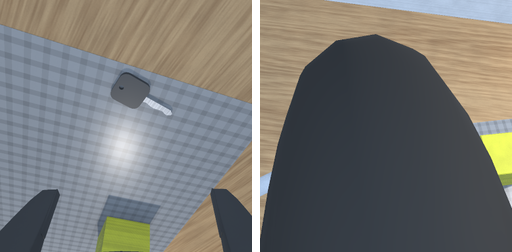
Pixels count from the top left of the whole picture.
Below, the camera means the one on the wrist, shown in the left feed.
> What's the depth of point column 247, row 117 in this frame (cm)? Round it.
21cm.
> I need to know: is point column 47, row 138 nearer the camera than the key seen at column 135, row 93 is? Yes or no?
No.
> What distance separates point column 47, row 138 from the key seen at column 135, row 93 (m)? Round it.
0.10m.
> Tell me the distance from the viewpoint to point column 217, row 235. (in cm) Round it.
34cm.
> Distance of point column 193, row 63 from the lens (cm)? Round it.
18cm.
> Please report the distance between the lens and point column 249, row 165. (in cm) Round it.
24cm.
